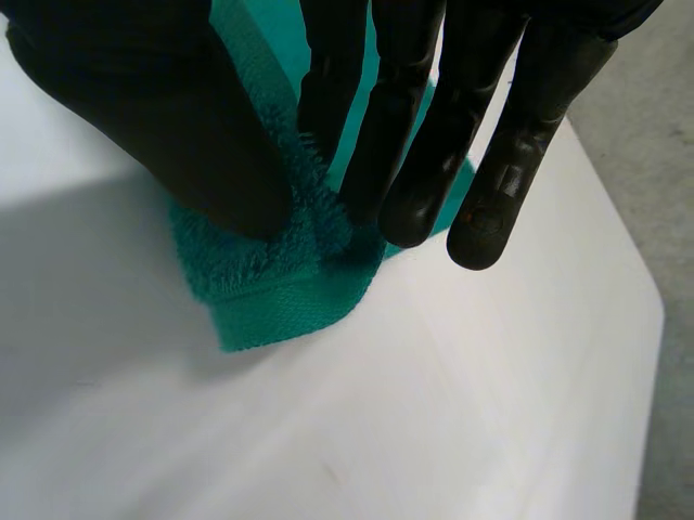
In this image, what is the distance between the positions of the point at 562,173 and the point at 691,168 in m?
0.187

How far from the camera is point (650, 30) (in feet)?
1.823

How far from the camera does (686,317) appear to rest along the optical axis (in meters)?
0.658

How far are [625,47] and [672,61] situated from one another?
6.0 cm

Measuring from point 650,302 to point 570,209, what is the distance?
0.673 feet

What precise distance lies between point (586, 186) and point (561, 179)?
3.01 inches

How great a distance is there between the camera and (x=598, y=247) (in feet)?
1.829

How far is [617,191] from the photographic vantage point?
64.7 centimetres

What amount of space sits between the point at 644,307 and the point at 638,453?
0.233 meters

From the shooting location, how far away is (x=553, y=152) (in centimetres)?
57.4

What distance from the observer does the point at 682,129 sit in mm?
574

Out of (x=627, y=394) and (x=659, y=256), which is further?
(x=659, y=256)

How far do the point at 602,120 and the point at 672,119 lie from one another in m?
0.084

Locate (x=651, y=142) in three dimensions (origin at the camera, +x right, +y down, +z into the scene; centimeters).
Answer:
(43.7, -16.2, 60.0)

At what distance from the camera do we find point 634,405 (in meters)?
0.460

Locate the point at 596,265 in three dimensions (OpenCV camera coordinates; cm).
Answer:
(31.5, 1.2, 52.7)

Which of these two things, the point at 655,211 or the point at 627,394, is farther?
the point at 655,211

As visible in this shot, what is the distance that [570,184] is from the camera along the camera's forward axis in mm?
579

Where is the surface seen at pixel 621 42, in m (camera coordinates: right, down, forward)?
(0.381, -0.292, 0.577)

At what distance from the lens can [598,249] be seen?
1.817ft
